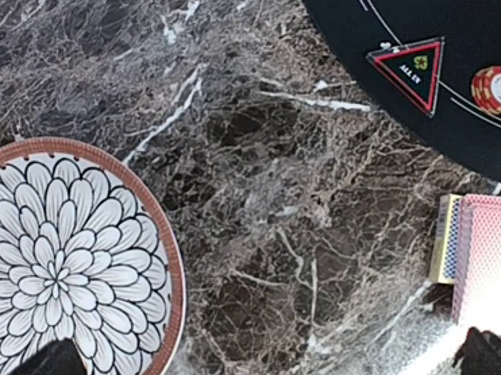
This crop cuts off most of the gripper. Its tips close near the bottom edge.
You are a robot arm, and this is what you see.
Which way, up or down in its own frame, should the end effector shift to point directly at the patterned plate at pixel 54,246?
down
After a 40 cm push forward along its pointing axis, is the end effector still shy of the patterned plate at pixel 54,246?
no
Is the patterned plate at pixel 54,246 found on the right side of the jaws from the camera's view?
no
